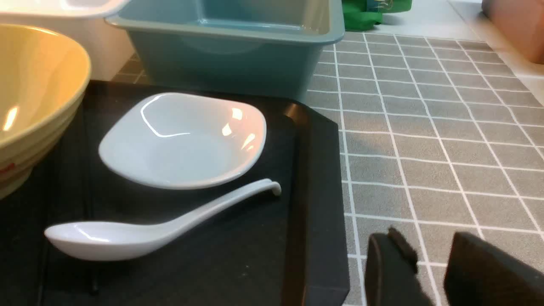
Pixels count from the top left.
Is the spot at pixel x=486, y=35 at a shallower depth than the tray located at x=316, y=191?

No

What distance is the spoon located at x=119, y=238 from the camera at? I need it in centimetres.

25.2 cm

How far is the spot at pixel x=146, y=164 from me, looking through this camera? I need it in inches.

12.8 in

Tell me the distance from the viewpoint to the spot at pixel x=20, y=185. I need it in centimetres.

30.9 cm

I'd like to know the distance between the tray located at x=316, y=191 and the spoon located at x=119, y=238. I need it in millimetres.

139 mm

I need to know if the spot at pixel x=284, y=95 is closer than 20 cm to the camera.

No

